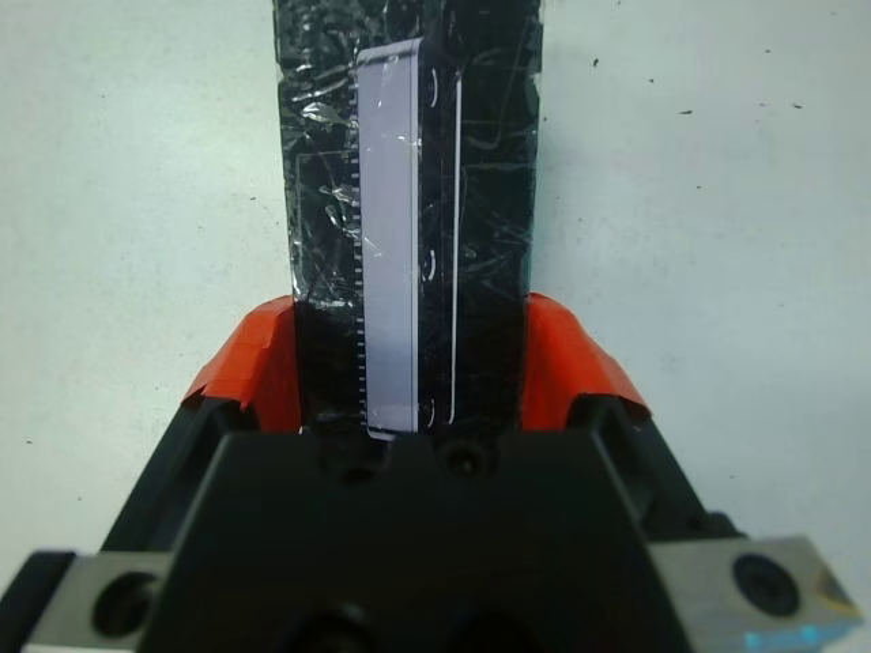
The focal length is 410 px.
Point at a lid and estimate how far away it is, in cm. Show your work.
Location: (407, 162)
Opposite edges: (289, 219), (531, 219)
Apparent span = 531 − 289 = 242 px
True span ≈ 6.0 cm
Depth = focal length × true span ÷ apparent span = 410 × 6.0 ÷ 242 = 10.2 cm
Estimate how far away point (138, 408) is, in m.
0.160
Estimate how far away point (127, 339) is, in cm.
15.7
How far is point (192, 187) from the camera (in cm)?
15.1
